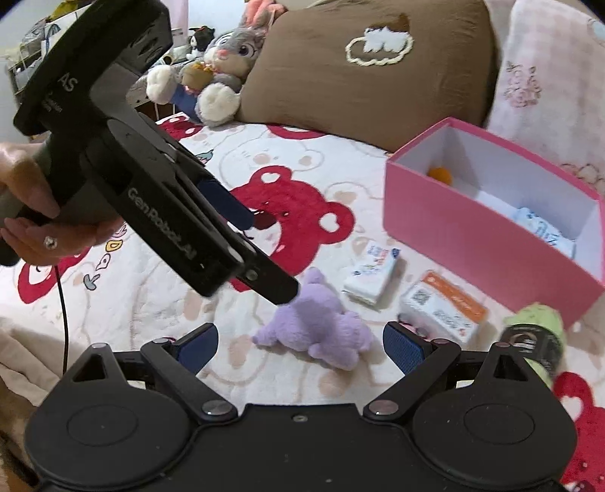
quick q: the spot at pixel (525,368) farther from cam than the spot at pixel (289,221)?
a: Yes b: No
b: No
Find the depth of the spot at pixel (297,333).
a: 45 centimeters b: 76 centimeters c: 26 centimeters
c: 26 centimeters
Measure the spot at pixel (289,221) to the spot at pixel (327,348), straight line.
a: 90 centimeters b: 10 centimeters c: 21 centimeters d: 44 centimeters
c: 21 centimeters
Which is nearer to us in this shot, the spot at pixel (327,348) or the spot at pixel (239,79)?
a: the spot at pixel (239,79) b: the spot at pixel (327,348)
b: the spot at pixel (327,348)
